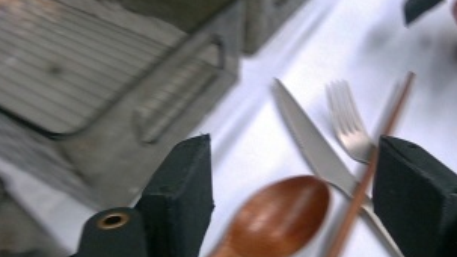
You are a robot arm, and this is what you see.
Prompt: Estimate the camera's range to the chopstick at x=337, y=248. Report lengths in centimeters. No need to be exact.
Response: about 19 cm

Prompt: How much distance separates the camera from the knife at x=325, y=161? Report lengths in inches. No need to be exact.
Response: about 9 in

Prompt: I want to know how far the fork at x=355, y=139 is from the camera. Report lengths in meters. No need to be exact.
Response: about 0.24 m

